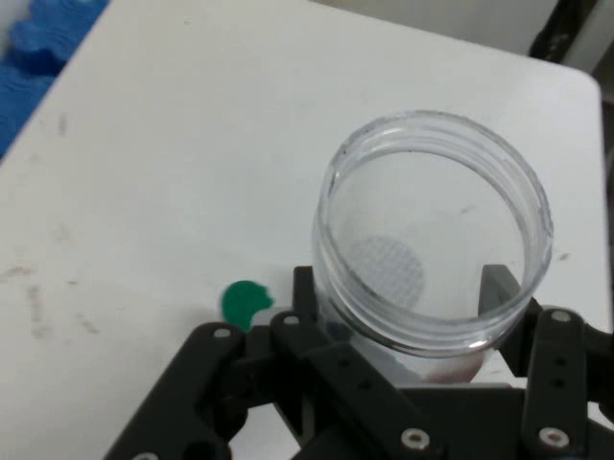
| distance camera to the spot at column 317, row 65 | 26.6 inches |
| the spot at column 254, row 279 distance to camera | 20.6 inches |
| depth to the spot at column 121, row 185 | 22.1 inches |
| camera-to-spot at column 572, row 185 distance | 24.4 inches |
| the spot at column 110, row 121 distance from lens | 23.6 inches |
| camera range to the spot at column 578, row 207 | 23.8 inches |
